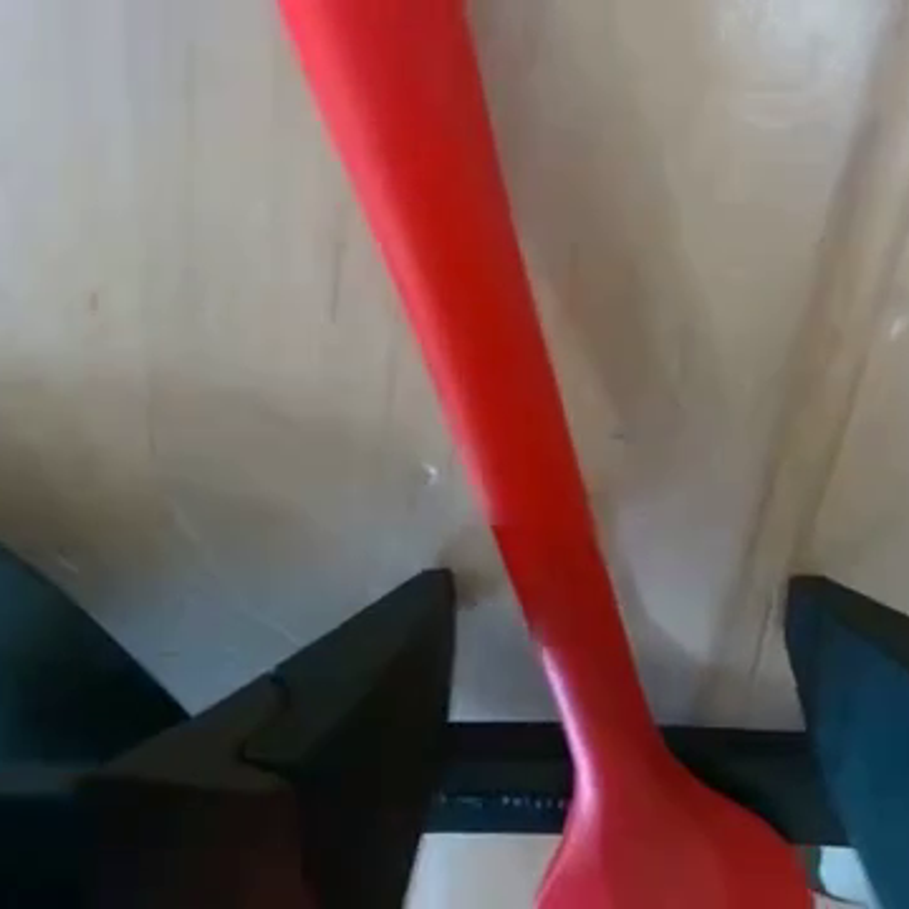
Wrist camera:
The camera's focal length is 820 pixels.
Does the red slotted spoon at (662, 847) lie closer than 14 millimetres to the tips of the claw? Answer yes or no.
No
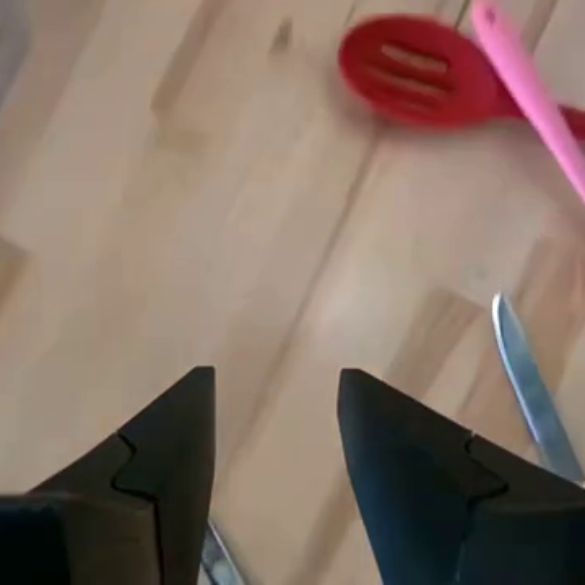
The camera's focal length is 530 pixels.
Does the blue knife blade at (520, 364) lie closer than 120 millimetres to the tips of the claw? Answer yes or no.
No
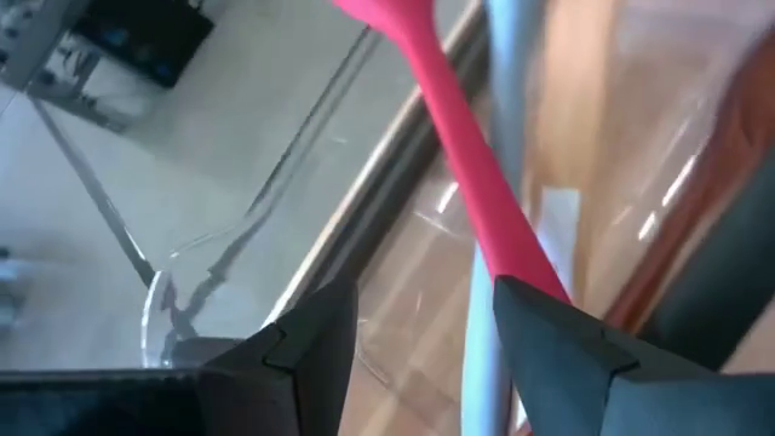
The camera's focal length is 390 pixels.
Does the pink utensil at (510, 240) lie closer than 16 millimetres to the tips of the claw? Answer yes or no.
No
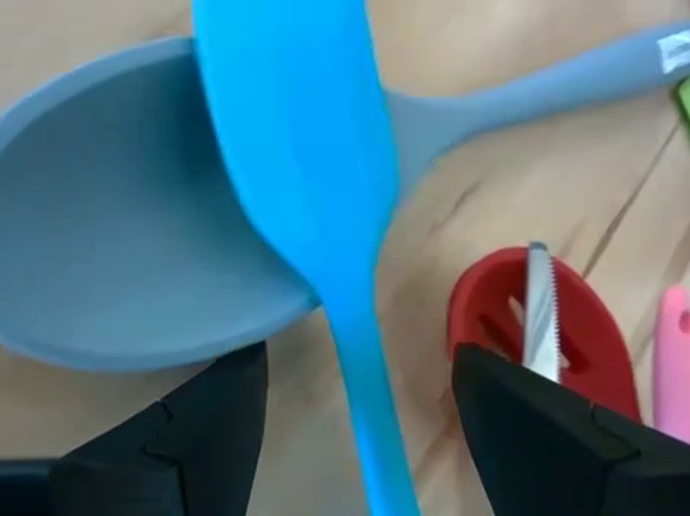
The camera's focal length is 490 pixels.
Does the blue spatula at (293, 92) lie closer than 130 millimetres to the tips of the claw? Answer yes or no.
Yes
